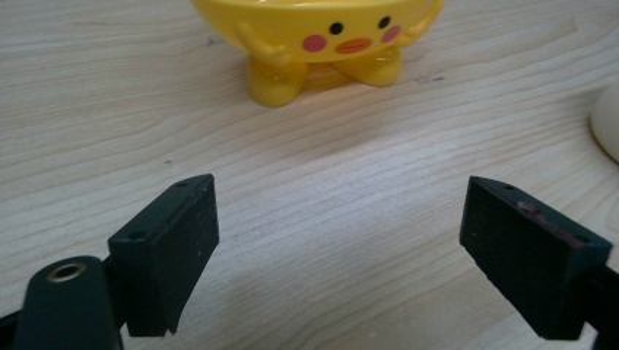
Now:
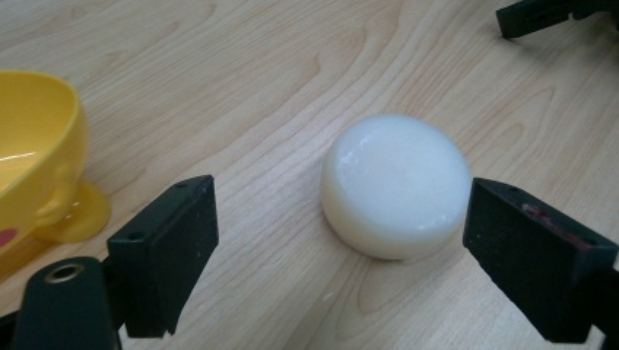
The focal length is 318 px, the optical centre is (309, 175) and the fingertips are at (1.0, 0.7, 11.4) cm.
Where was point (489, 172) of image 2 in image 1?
out of view
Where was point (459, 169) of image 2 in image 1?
out of view
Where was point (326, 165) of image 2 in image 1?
out of view
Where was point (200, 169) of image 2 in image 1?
[468, 70]
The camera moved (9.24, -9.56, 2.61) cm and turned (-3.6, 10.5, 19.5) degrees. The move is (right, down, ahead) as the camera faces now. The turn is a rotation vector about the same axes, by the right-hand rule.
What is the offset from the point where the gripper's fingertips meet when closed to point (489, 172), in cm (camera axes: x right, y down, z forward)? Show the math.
Same point in image 1: out of view, so can't triangulate
Estimated depth ≈ 18.1 cm
Right of the camera = (x − centre x) × depth / focal length = (489 − 309) × 18.1 / 318 = 10.2 cm
Down from the camera = (y − centre y) × depth / focal length = (172 − 175) × 18.1 / 318 = -0.2 cm
Offset = (right, down, depth) − fingertips = (10.2, -0.2, 18.1) − (1.0, 0.7, 11.4) = (9.2, -0.9, 6.7) cm
Is that point where the fingertips would close? no
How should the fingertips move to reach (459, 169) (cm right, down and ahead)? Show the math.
Same point in image 1: out of view, so can't triangulate
Estimated depth ≈ 13.6 cm
Right of the camera = (x − centre x) × depth / focal length = (459 − 309) × 13.6 / 318 = 6.4 cm
Down from the camera = (y − centre y) × depth / focal length = (169 − 175) × 13.6 / 318 = -0.3 cm
Offset = (right, down, depth) − fingertips = (6.4, -0.3, 13.6) − (1.0, 0.7, 11.4) = (5.4, -1.0, 2.2) cm
Is that point where the fingertips would close? no
